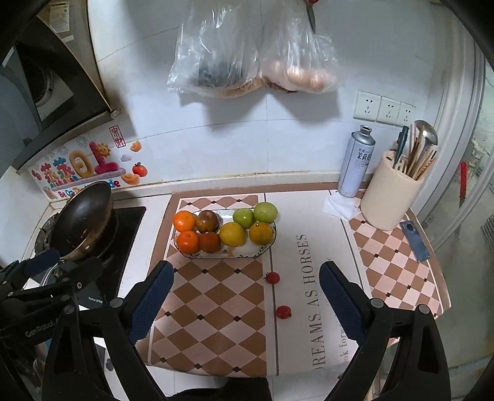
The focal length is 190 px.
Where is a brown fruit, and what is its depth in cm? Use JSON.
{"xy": [207, 221], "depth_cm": 49.1}
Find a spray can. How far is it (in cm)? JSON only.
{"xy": [354, 162], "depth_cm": 48.7}
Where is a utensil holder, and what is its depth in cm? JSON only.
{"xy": [392, 194], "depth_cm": 39.6}
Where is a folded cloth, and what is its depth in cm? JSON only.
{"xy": [339, 204], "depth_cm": 55.3}
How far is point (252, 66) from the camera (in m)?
0.320
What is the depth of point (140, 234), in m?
0.554
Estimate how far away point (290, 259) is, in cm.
46.3
